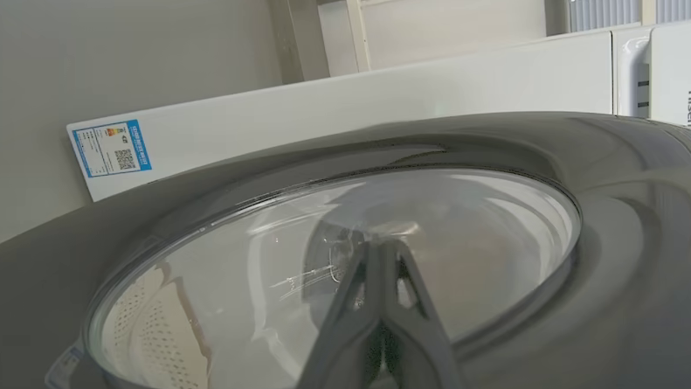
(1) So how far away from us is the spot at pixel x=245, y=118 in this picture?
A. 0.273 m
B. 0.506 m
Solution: B
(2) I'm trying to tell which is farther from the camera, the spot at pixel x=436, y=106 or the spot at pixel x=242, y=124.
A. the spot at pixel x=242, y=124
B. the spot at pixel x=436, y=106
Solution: A
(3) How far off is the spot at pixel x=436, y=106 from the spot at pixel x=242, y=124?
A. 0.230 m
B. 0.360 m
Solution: A
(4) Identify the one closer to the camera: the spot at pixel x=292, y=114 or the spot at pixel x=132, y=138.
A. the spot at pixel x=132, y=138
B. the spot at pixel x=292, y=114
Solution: B
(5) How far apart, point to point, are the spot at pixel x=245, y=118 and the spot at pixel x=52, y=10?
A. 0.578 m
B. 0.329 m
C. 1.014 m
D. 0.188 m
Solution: B
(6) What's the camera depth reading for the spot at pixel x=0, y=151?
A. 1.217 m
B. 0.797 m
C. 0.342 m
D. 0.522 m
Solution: D
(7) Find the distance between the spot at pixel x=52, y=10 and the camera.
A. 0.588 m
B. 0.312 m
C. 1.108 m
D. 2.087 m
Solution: A
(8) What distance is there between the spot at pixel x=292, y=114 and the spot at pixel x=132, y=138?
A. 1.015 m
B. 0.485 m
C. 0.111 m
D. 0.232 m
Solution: D
